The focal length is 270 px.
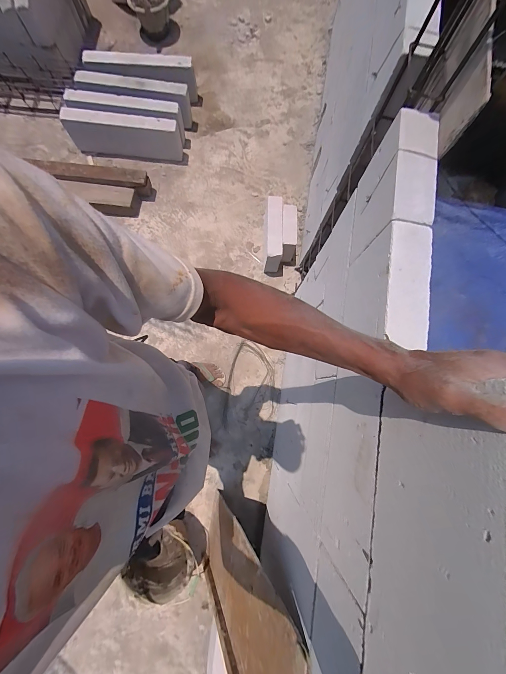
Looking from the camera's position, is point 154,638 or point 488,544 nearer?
point 488,544

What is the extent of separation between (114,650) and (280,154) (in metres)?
2.452

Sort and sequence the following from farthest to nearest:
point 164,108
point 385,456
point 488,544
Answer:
point 164,108
point 385,456
point 488,544

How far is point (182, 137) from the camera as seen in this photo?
1.450m

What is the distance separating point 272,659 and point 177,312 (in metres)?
0.802

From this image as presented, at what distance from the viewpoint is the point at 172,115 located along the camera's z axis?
1383 mm

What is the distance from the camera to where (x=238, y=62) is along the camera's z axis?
161.4 cm

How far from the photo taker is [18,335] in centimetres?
15.3

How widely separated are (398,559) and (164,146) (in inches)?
71.90

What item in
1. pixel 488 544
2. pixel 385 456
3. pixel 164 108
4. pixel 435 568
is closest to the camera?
pixel 488 544

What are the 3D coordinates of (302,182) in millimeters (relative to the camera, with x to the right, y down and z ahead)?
(279, -878, 1557)

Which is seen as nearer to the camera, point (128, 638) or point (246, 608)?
point (246, 608)

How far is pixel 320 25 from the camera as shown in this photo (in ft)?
5.328

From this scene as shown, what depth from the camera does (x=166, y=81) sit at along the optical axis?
1410 mm

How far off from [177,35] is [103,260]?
2168mm

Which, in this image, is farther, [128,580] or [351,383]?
[128,580]

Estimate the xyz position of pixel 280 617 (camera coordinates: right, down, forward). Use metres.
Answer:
(0.062, 0.622, 0.610)

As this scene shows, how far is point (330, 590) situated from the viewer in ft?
1.546

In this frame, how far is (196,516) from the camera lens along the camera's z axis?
1242mm

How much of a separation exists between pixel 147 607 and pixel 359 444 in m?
1.320

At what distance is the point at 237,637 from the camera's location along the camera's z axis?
0.757 meters

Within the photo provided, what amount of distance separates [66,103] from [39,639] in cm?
197.5

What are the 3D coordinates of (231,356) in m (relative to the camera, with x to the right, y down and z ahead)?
(-0.107, 0.099, 1.380)
